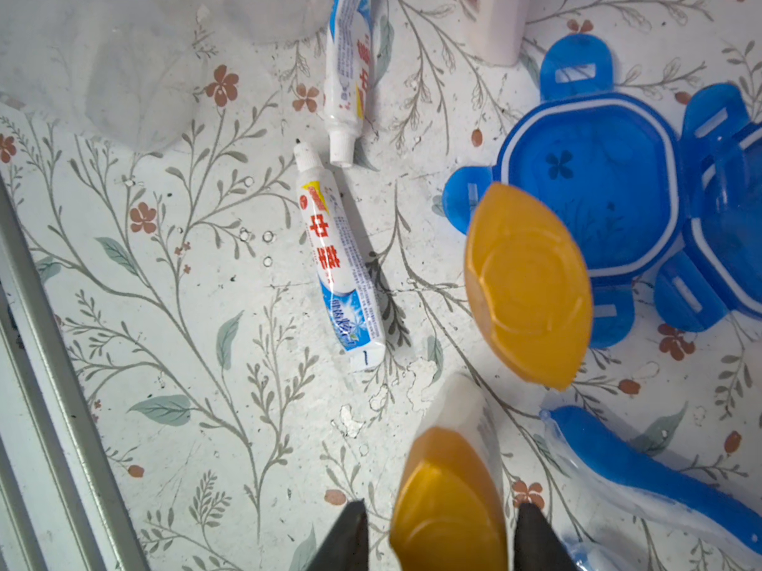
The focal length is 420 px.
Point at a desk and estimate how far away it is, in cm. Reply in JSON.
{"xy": [210, 416], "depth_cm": 21.3}
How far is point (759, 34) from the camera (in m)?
0.199
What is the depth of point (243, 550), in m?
0.207
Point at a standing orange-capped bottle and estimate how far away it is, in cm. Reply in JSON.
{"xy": [450, 560], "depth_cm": 8.1}
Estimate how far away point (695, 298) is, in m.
0.192
